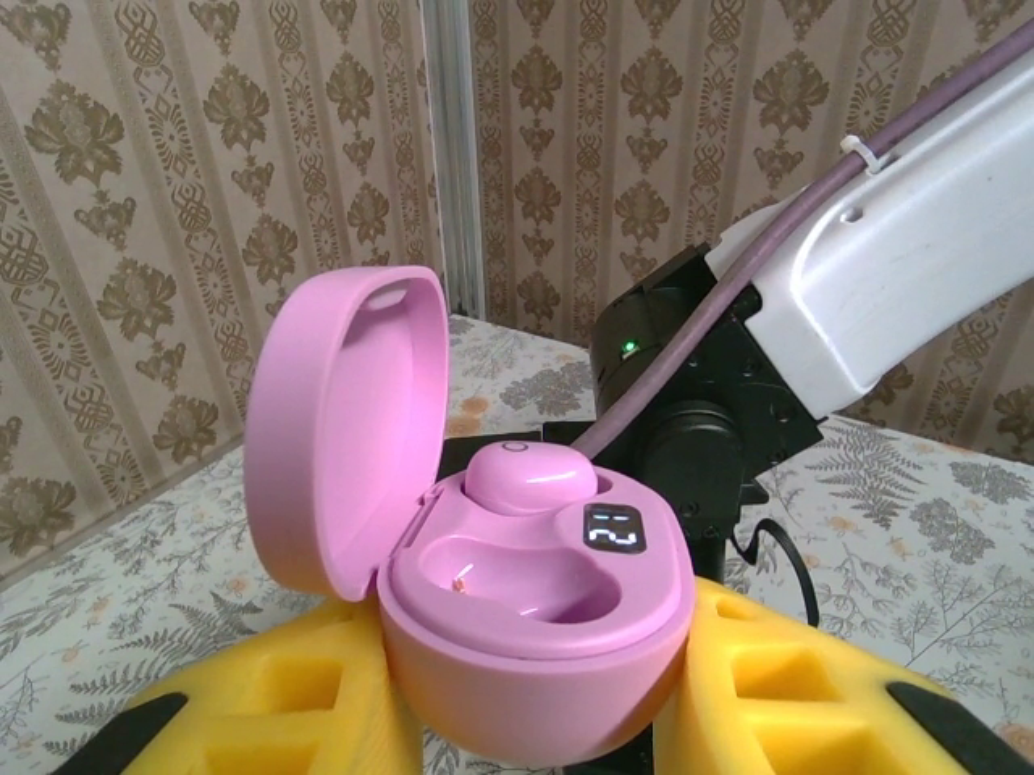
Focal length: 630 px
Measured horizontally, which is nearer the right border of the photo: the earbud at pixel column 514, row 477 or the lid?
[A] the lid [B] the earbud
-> B
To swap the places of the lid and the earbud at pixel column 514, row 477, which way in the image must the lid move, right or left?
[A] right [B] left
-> A
